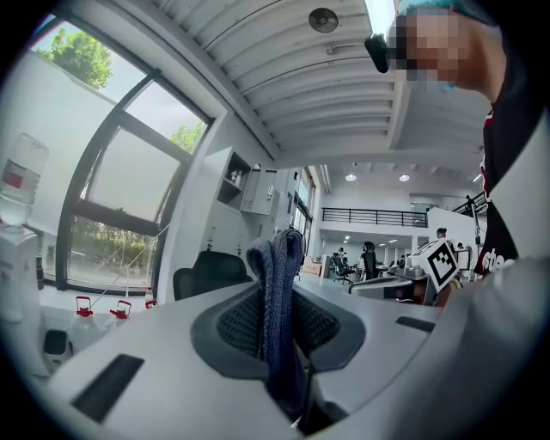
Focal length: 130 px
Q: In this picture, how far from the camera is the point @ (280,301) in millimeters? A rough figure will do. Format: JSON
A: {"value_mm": 78}
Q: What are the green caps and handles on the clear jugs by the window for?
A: The caps and handles on those jugs are red, not green, and they are for closing and carrying the jugs.
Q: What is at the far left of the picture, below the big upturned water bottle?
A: It is a white water dispenser.
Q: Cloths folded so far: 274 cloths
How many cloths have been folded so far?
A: So far, 274 cloths have been folded.
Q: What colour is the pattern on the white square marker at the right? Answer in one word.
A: Black
